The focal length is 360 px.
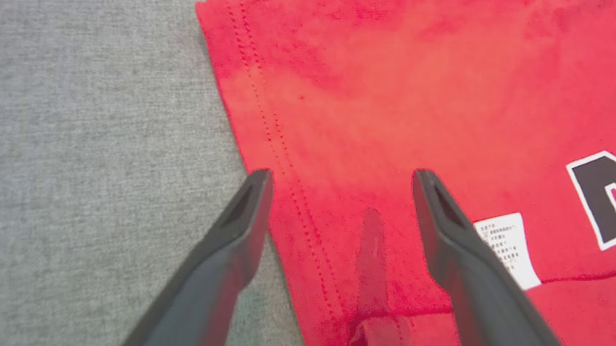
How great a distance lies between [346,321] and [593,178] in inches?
5.49

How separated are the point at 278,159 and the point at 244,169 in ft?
0.042

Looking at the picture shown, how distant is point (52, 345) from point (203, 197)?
0.198ft

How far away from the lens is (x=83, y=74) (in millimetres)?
128

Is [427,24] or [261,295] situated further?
[427,24]

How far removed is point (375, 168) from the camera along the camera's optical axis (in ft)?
0.462

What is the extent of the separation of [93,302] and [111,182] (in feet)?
0.122

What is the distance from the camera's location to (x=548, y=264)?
0.146 m

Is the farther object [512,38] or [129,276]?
[512,38]

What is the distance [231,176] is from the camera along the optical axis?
0.128 m

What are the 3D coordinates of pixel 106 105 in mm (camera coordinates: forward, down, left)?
(126, -24, 70)

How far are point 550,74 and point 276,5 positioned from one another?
0.465ft

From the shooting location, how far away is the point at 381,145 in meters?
0.144

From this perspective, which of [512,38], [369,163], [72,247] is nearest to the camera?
[72,247]

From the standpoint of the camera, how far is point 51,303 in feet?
0.359

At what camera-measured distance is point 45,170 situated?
4.64 inches

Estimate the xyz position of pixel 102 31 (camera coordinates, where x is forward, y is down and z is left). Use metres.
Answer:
(0.133, -0.052, 0.076)

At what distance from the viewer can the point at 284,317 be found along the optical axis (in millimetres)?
121

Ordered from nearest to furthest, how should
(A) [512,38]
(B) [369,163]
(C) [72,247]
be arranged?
1. (C) [72,247]
2. (B) [369,163]
3. (A) [512,38]

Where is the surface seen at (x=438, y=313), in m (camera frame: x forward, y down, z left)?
(0.131, 0.053, -0.049)

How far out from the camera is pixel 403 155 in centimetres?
14.5

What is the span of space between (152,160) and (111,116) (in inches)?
0.83
